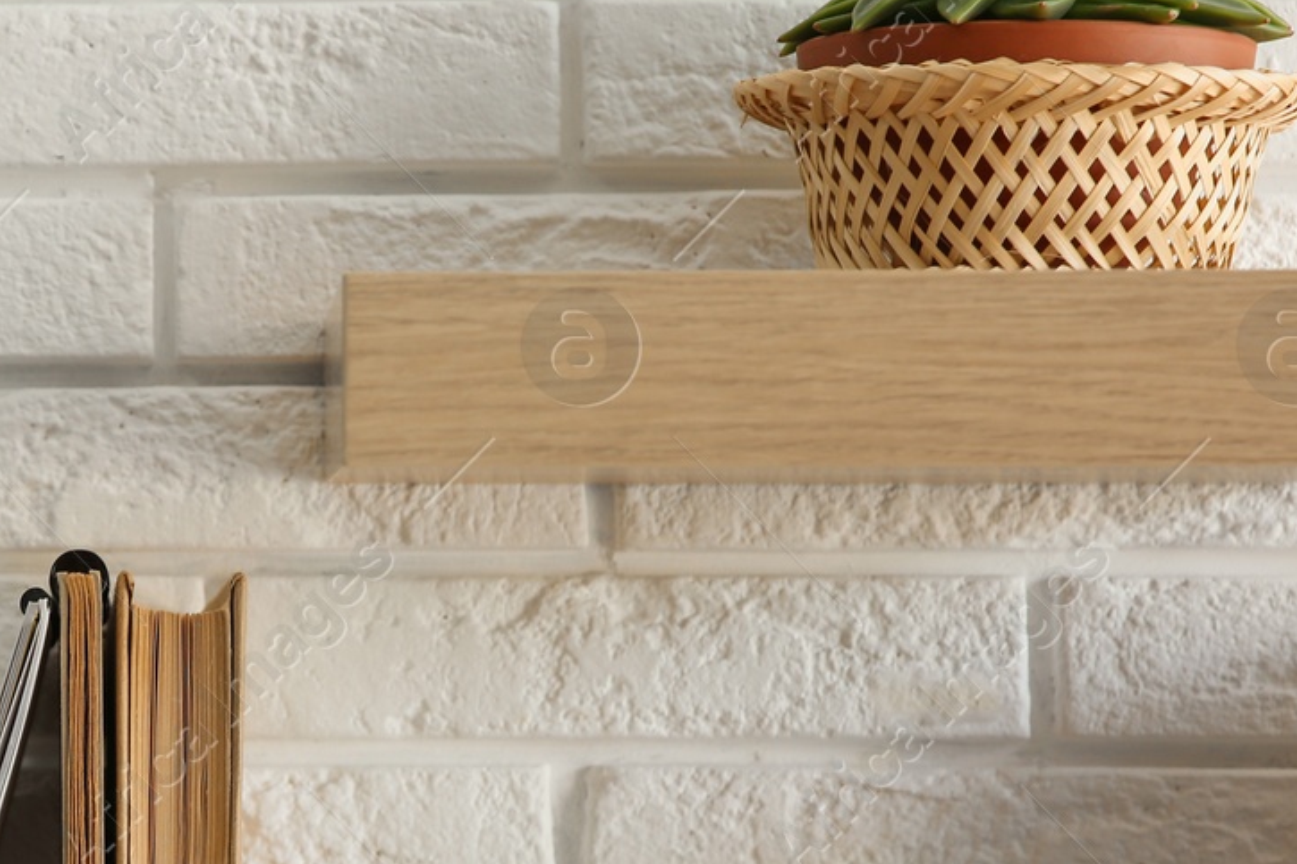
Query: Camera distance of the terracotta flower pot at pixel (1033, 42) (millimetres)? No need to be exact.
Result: Roughly 1133 mm from the viewpoint.
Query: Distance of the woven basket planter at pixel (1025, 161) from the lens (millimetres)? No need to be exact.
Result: It's 1130 mm away.
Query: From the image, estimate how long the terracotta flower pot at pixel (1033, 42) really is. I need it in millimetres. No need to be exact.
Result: 147 mm, roughly.
